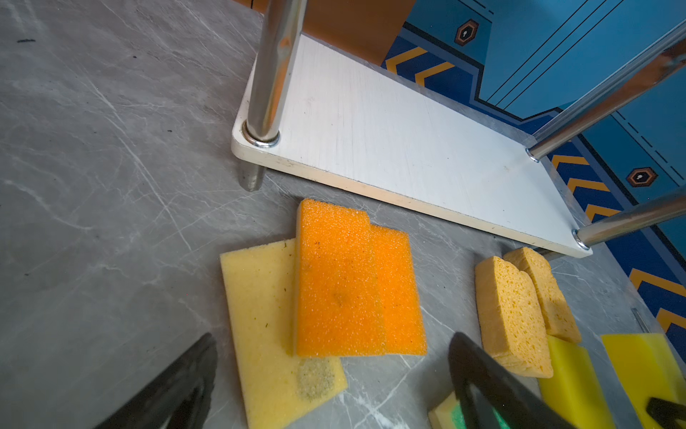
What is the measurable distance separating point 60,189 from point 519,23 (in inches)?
29.61

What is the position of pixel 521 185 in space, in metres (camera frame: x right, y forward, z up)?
(0.280, 0.358, 0.035)

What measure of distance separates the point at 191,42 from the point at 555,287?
0.574 m

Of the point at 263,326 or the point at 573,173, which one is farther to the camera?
the point at 573,173

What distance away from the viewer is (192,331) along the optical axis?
0.172 metres

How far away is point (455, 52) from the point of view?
529 mm

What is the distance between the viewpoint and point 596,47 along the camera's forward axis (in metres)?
0.555

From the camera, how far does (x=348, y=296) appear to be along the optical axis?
18.6 centimetres

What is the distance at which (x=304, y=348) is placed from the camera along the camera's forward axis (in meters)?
0.157

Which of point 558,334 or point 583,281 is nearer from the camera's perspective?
point 558,334

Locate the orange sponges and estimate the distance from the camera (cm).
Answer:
[334, 278], 18.9 cm

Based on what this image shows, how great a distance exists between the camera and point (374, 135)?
262mm

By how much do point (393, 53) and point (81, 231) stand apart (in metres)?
0.568

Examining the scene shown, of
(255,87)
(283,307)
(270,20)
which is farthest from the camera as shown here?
(283,307)

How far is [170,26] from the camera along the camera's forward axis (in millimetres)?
308

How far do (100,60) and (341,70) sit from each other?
25.3 centimetres

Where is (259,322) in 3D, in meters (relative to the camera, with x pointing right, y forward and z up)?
(-0.053, 0.171, -0.075)

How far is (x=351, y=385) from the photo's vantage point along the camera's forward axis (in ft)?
0.648
